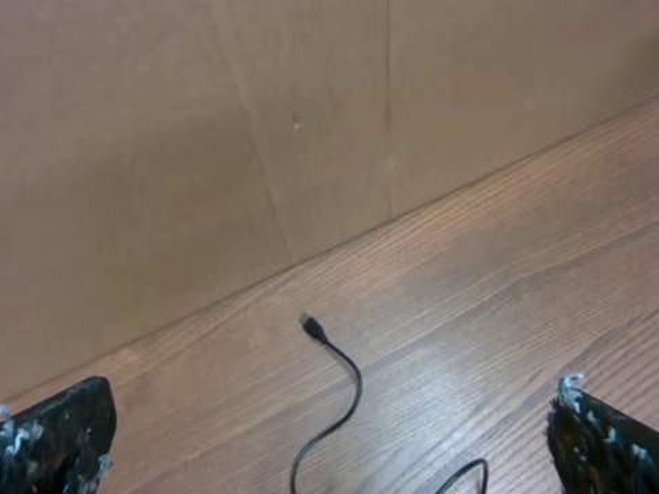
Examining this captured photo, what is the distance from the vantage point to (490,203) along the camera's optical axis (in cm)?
61.4

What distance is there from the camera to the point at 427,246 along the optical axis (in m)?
0.592

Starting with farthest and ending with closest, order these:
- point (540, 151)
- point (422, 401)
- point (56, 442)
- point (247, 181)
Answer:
point (540, 151) → point (422, 401) → point (247, 181) → point (56, 442)

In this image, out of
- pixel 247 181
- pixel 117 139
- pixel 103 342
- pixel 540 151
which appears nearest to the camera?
pixel 117 139

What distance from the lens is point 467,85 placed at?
0.481 metres

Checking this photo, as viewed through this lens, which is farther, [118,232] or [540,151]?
[540,151]

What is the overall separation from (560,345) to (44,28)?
55.5 cm

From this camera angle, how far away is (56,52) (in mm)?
294

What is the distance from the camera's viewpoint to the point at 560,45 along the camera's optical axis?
1.628ft

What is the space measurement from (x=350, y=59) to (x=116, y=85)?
0.193 metres

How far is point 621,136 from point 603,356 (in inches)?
13.69

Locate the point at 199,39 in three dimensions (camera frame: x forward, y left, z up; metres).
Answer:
(0.326, 0.094, 0.152)

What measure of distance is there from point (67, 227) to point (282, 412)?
0.960 ft

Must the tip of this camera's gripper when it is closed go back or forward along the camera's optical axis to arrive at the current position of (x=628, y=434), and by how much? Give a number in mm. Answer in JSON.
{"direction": "back", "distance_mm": 25}

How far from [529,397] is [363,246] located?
10.61 inches

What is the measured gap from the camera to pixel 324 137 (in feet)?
1.485

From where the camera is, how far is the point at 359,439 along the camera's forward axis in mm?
480

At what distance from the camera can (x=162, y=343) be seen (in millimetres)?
570

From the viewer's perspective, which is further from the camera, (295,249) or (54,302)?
(295,249)

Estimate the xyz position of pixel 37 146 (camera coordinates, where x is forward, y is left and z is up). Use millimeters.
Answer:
(335, 218, 75)

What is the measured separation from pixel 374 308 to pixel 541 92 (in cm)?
33.9

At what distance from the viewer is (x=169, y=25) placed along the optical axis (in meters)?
0.310

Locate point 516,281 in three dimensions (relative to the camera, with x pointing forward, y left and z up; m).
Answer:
(0.549, -0.234, -0.044)

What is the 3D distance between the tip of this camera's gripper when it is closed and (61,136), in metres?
0.336

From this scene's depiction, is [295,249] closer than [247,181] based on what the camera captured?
No

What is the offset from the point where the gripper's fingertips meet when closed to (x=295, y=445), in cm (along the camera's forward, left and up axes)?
(39.0, 3.7, -18.2)

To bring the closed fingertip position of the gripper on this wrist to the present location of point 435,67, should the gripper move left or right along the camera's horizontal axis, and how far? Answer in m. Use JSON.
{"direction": "right", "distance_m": 0.106}
